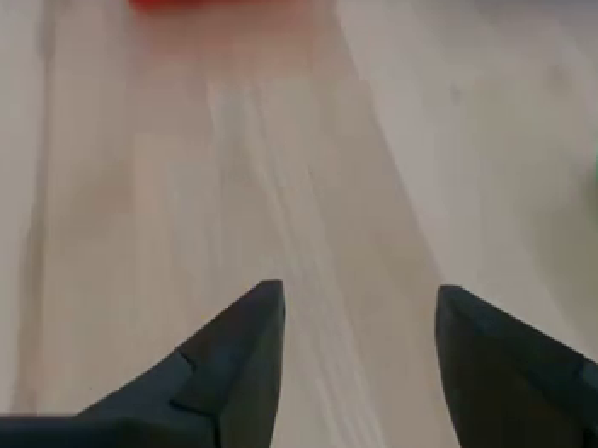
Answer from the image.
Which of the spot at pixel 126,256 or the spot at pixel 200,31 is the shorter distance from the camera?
spot at pixel 126,256
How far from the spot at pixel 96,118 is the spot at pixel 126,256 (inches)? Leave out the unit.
4
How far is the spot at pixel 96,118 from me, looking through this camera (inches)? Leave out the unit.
13
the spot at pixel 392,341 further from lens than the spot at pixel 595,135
no
